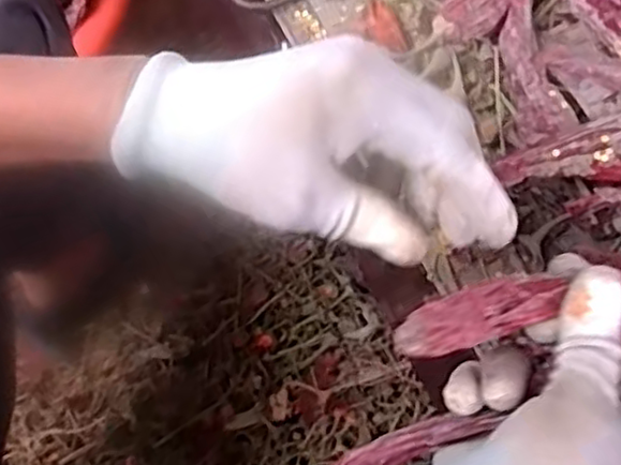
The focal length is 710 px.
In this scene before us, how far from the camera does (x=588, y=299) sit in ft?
0.92

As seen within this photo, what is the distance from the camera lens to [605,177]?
377 mm

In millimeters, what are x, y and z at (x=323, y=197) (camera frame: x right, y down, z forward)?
(5, -13, 271)

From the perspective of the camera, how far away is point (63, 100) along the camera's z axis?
0.931 ft

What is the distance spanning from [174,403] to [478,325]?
434 millimetres

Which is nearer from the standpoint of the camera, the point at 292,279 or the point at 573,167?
the point at 573,167

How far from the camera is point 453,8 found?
41.7cm

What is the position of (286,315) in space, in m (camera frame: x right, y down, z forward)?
(-0.022, 0.078, 0.668)

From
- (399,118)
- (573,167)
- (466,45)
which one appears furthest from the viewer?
(466,45)

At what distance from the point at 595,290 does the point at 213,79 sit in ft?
0.56

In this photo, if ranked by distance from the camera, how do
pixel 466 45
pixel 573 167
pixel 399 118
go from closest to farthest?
pixel 399 118, pixel 573 167, pixel 466 45

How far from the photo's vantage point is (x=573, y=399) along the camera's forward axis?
26.4cm

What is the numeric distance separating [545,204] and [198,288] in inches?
14.97

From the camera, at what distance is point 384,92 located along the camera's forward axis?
0.25 m

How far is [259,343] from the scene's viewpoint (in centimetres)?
65.8

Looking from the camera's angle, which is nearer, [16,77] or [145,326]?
[16,77]

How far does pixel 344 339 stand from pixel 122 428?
8.66 inches

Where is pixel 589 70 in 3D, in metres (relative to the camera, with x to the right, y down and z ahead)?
(0.150, -0.087, 0.386)

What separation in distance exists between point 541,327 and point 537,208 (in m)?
0.12

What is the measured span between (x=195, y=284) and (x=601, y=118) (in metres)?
0.42

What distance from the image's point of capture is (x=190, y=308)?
0.67 m

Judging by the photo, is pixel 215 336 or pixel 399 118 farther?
pixel 215 336

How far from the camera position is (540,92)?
391 millimetres
